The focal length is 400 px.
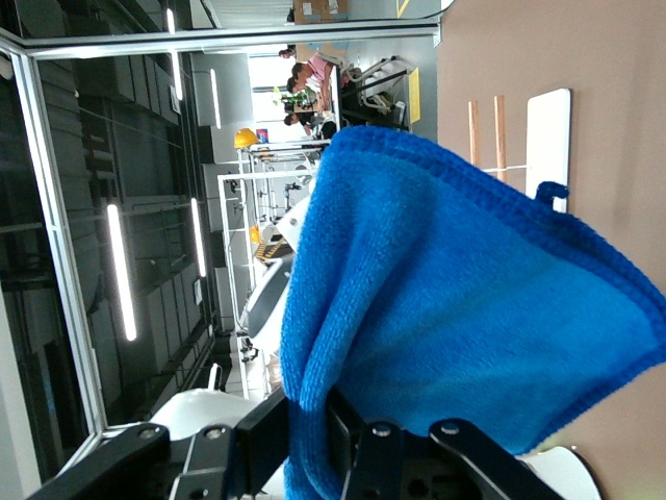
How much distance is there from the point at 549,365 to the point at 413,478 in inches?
3.45

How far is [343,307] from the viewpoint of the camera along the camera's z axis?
0.445ft

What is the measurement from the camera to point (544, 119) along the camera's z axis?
71.6 cm

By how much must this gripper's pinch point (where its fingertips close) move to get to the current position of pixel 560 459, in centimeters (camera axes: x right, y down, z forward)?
(43.3, 33.2, 58.6)

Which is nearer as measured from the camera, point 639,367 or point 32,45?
point 639,367

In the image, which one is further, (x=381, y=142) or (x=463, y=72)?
(x=463, y=72)

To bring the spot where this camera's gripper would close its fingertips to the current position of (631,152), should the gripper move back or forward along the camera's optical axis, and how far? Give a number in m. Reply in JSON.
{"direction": "forward", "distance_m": 0.385}

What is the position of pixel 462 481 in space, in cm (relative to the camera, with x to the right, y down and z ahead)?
(3.0, 5.4, 9.4)

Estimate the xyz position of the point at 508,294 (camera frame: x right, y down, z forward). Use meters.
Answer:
(0.063, 0.016, 0.147)

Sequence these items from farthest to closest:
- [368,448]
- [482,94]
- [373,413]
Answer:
[482,94]
[373,413]
[368,448]

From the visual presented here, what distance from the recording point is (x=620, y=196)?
0.57 m

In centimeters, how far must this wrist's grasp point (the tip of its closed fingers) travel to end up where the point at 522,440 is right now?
9.1

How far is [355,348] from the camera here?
149 mm

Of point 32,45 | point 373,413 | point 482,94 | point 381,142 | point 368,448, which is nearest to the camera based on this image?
point 368,448

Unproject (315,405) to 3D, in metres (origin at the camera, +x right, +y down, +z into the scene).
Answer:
(-0.007, 0.051, 0.134)

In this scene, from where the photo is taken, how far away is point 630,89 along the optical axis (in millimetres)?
541

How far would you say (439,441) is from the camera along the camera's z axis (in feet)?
0.34

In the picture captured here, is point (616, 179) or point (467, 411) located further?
point (616, 179)

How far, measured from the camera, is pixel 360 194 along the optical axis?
0.439ft

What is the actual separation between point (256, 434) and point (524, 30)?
2.946ft

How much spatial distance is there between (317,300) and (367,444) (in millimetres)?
49

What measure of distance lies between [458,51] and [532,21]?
35.8 centimetres

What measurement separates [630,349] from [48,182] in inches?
65.16

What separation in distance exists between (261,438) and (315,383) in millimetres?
25

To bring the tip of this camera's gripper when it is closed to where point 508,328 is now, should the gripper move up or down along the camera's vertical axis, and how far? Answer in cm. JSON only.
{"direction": "up", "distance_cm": 3.1}

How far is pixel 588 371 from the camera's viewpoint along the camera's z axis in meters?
0.16

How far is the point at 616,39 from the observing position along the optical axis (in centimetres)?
55.7
